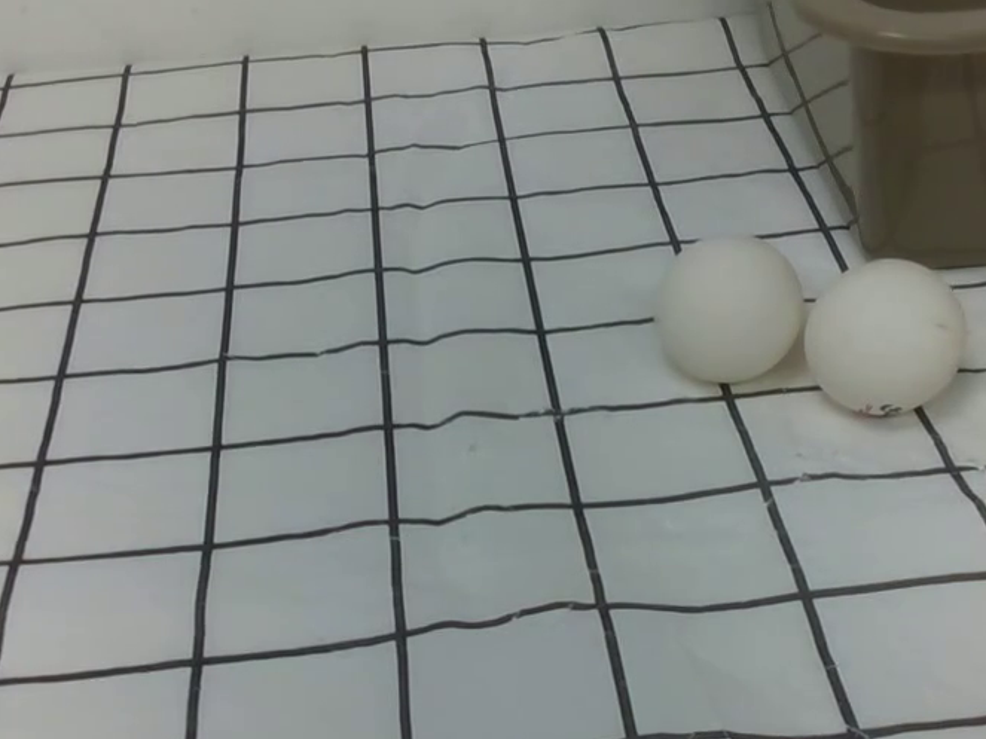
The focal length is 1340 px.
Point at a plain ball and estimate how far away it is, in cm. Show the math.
Pixel: (730, 314)
Edge pixels: (654, 315), (804, 306)
Size in the image = √((804 - 654)² + (315 - 306)²) = 150 px
Actual size ≈ 4.0 cm
Depth = focal length · actual size / size in the image = 1340 · 4.0 / 150 = 35.7 cm
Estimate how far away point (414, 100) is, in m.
0.519
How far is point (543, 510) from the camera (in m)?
0.345
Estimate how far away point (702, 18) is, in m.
0.556
